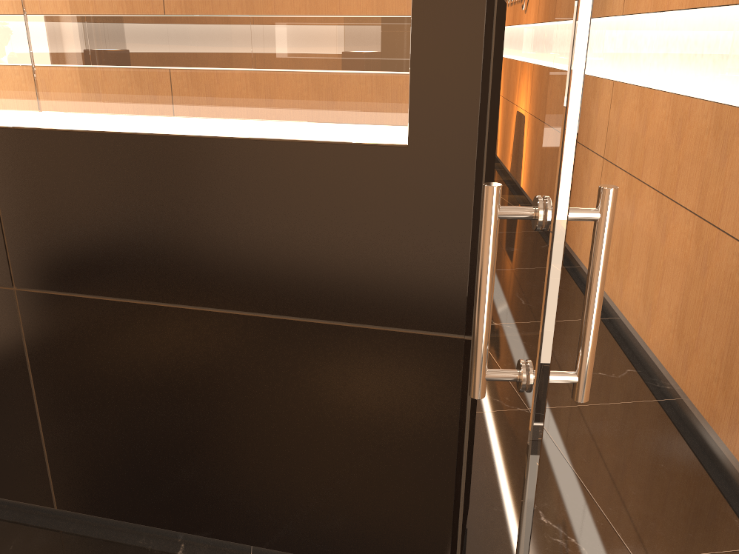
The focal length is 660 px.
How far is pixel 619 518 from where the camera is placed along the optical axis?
8.20 ft

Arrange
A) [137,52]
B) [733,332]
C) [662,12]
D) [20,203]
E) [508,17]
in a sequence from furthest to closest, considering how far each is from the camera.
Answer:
[662,12] → [733,332] → [20,203] → [137,52] → [508,17]

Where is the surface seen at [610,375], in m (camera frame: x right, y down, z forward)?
(1.30, 0.53, 3.55)

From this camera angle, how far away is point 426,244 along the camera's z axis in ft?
5.76

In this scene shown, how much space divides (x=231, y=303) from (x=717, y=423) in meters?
2.19

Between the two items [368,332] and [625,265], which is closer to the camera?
[368,332]

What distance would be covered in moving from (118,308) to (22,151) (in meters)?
0.54

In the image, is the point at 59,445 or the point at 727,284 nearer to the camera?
the point at 59,445

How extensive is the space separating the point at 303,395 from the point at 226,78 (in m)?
0.94

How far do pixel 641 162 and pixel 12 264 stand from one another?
129 inches

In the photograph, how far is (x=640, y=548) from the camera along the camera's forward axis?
2353mm

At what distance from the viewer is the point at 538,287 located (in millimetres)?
870

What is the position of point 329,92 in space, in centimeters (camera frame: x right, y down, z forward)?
(-10, -47, 169)

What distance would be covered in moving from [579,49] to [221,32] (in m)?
1.21

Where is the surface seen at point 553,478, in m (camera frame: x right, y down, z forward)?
(0.76, 0.83, 2.72)

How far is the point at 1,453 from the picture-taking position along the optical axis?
2.41 meters

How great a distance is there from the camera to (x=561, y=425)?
3093mm

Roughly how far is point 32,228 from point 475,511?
5.11 feet

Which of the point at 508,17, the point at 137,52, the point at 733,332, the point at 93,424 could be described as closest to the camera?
the point at 508,17

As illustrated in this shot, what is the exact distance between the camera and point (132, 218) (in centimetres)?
194

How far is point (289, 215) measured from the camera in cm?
182

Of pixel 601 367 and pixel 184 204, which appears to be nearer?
pixel 184 204

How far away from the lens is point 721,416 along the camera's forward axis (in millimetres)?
2814
